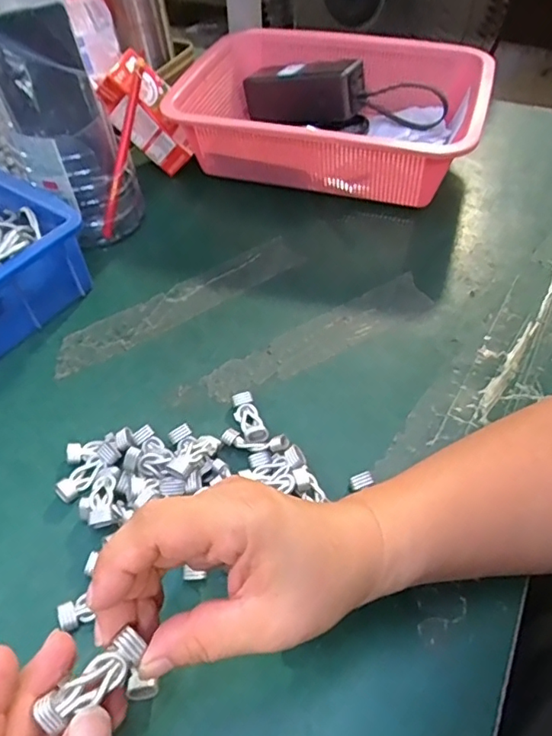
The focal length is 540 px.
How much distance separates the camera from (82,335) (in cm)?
44.1

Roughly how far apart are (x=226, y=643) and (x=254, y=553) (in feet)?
0.127

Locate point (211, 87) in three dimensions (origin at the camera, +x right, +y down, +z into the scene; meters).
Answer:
(-0.069, -0.303, 0.582)

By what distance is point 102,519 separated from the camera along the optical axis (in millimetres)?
321

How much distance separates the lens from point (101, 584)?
199mm

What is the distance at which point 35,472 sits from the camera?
365 mm

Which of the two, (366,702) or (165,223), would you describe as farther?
(165,223)

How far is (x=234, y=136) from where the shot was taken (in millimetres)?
512

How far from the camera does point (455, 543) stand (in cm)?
25.0

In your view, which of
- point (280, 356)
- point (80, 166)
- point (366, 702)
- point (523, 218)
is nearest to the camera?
point (366, 702)

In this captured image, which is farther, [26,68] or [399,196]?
[399,196]

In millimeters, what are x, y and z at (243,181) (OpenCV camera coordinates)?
(-34, -194, 562)

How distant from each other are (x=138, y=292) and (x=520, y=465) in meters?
0.335

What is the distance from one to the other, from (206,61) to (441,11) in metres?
0.321

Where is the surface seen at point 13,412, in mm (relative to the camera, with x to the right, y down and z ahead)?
(-194, 33, 399)

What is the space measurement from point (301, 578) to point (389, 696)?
0.114m

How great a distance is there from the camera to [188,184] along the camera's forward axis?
57.4cm

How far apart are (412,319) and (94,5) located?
0.467m

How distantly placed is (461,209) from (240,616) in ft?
1.462

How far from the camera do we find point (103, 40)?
562 mm

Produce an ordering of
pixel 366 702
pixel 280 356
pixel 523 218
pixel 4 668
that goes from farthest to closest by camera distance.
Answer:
pixel 523 218, pixel 280 356, pixel 366 702, pixel 4 668

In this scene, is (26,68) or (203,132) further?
(203,132)

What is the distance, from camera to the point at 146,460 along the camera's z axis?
0.342m
